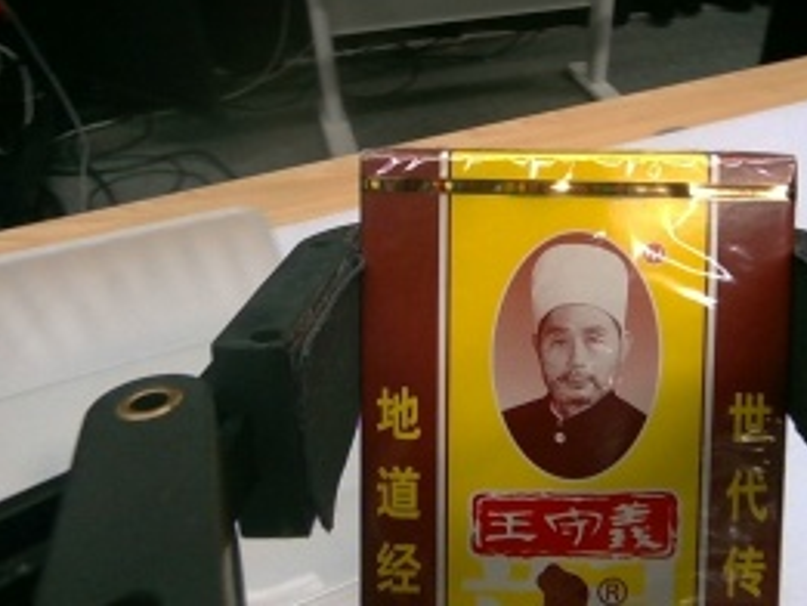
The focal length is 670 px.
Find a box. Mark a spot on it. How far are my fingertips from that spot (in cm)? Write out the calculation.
Where the fingertips would meet: at (561, 280), depth: about 11.4 cm
Box: at (579, 273), depth: about 8.2 cm
Ahead = object depth - fingertip depth = 8.2 - 11.4 = -3.2 cm
Right of the fingertips: about 0.0 cm
Down from the fingertips: about -0.3 cm
Distance = sqrt(ahead^2 + right^2 + down^2) = sqrt((-3.2)^2 + 0.0^2 + (-0.3)^2) = 3.2 cm
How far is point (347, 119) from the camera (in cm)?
171.3
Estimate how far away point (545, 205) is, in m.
0.082
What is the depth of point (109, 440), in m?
0.058
